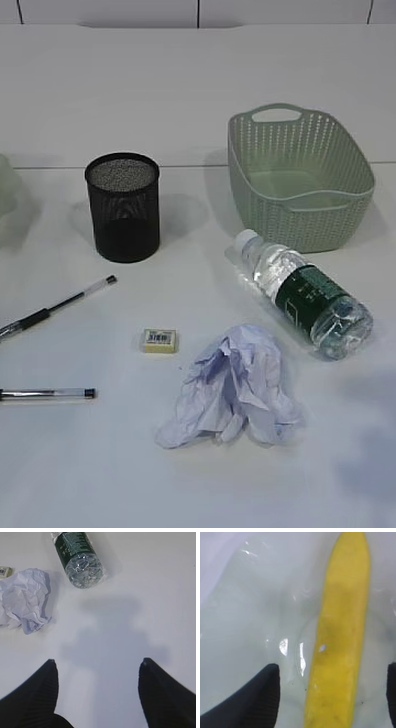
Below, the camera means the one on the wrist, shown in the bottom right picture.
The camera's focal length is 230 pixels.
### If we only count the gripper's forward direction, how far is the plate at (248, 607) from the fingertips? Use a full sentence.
The fingertips would draw even with the plate at (248, 607) after a forward move of 7.9 centimeters.

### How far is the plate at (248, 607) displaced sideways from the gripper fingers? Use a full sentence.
The left-right offset of the plate at (248, 607) with respect to the end effector is 6.8 centimeters left.

